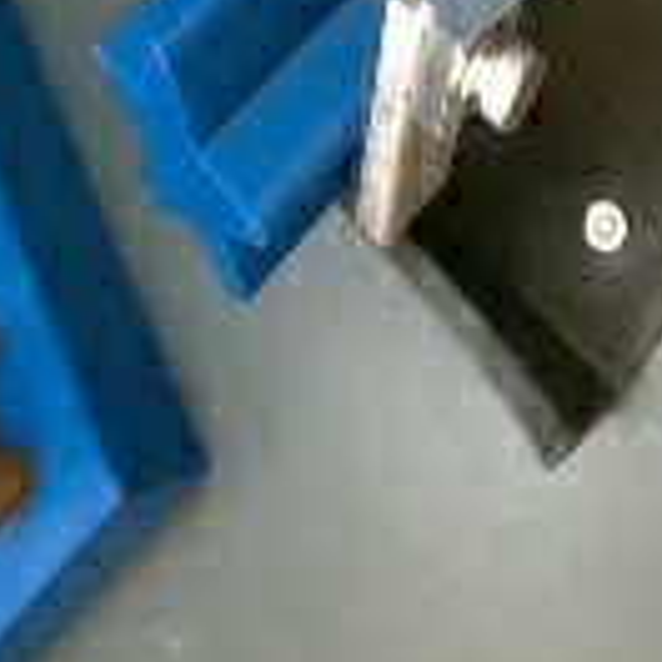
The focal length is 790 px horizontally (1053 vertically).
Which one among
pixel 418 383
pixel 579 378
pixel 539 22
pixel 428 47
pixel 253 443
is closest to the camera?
pixel 428 47

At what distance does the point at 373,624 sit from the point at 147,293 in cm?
12.1

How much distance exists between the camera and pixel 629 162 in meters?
0.21

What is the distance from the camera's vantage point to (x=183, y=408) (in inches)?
11.21

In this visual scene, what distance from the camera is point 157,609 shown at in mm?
295

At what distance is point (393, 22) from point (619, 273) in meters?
0.12

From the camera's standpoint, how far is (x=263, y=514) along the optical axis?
0.896 feet

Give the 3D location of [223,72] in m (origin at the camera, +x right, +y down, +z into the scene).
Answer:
(-0.018, -0.033, 0.129)

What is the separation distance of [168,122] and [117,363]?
0.15m

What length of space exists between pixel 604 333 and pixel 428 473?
0.06 m

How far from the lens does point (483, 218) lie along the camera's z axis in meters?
0.23

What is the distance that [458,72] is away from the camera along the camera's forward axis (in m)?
0.11

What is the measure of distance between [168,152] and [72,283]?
0.14 m

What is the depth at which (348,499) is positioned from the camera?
10.19 inches

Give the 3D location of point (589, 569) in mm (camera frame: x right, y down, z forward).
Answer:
(70, 48, 227)

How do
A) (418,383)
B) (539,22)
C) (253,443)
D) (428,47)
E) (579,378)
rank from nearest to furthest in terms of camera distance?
(428,47) → (579,378) → (539,22) → (418,383) → (253,443)

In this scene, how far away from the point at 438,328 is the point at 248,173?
126 mm

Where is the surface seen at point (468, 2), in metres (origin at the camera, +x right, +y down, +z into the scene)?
(0.019, -0.034, 0.107)

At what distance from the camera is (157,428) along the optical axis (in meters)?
0.27

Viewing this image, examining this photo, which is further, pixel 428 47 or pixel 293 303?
pixel 293 303

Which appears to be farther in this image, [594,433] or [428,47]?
[594,433]

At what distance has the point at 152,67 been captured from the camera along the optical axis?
125 mm

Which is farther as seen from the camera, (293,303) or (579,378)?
(293,303)
